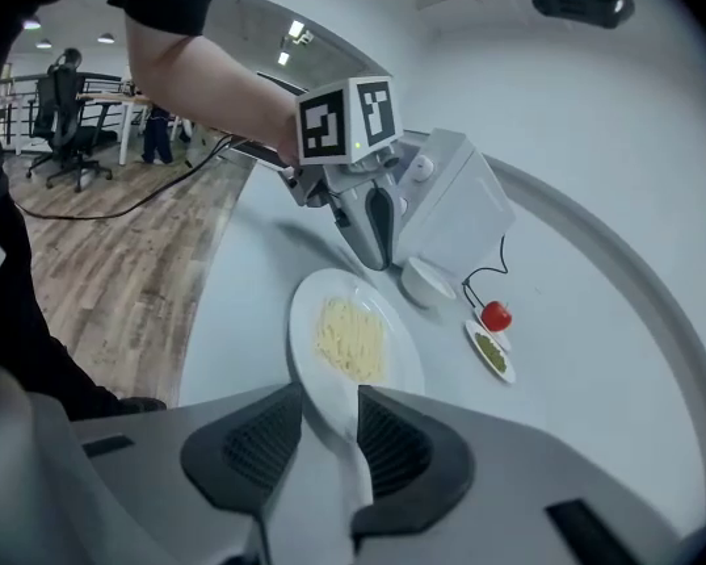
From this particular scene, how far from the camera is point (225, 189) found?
2.023m

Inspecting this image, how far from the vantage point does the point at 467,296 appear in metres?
0.634

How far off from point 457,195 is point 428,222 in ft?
0.223

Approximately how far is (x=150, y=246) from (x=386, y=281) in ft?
4.892

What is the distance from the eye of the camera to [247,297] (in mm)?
143

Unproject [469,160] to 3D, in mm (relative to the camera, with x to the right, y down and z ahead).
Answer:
(183, -188, 264)

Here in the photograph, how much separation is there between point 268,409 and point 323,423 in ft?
0.163

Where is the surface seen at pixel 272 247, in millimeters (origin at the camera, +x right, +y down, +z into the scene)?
(-92, -41, 214)

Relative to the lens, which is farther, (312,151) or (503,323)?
(503,323)

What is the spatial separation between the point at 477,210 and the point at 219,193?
8.166ft

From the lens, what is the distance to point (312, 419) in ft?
0.335

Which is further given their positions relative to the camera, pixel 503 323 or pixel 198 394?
pixel 503 323

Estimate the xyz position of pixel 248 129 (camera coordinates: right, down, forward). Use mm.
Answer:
(-112, -174, 174)

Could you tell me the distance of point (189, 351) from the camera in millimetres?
88

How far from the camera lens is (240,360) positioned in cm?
10.4

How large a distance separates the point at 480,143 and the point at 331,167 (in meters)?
1.729

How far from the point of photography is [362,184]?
0.638ft

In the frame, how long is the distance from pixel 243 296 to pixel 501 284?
137.1 cm

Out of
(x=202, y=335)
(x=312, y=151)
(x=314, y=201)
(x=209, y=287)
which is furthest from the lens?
(x=314, y=201)

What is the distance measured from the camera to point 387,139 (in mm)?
164

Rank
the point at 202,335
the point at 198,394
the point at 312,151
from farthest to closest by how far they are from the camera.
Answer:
the point at 312,151 → the point at 202,335 → the point at 198,394

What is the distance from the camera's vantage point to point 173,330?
2.245 ft

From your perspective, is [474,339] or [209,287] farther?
[474,339]
